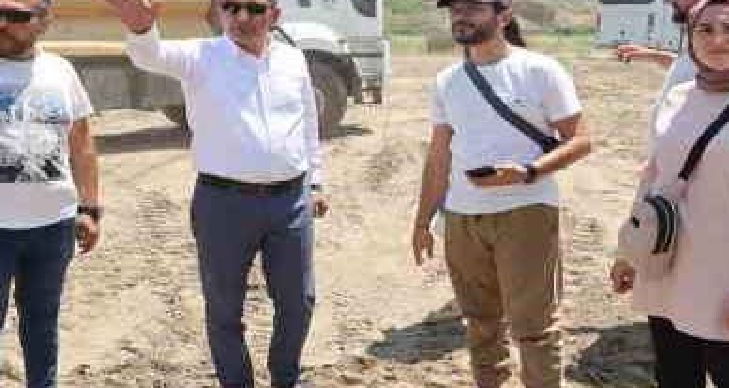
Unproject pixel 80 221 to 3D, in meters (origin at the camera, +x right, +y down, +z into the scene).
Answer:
(-1.03, 0.10, 3.52)

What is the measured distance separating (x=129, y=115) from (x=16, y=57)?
9697mm

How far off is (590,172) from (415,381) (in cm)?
527

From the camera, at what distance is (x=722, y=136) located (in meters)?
2.83

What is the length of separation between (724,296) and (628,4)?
2640 centimetres

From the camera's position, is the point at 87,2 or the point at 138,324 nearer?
the point at 138,324

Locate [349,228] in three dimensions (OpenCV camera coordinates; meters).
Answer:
(-0.11, 0.25, 7.06)

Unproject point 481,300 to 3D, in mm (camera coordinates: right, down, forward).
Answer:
(399, 367, 3496)

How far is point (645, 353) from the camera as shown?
4.64m

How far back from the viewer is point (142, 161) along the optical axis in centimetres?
942

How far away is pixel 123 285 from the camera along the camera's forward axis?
5.57 metres

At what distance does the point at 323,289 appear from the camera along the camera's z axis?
18.7 ft

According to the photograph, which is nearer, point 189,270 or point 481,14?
point 481,14

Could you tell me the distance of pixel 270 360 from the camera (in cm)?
388

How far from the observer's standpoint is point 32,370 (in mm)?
3593

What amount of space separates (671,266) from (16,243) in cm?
205

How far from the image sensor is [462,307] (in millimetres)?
3542

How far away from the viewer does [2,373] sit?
415 cm

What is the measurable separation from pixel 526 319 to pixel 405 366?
1297 millimetres

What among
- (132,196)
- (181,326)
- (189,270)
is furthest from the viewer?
(132,196)

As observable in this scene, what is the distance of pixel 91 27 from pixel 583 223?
5.14 m

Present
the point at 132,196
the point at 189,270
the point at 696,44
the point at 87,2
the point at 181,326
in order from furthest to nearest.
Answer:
the point at 87,2 → the point at 132,196 → the point at 189,270 → the point at 181,326 → the point at 696,44

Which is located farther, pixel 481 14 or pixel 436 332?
pixel 436 332
